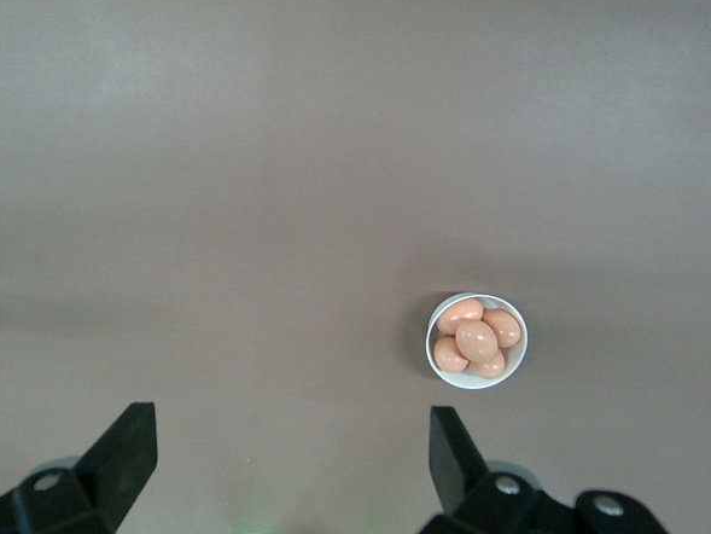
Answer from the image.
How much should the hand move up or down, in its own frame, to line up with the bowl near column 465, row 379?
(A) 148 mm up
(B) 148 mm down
(B)

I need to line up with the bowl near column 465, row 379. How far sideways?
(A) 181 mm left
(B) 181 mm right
(B)

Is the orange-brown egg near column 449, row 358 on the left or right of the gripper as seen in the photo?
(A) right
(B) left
(A)

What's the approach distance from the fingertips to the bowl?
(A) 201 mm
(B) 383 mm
(B)

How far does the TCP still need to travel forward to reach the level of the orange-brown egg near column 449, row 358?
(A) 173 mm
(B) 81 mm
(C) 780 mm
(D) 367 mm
(D)

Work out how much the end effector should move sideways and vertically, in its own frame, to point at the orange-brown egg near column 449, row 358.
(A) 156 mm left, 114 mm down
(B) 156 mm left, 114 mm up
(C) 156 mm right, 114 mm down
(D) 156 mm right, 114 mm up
(C)

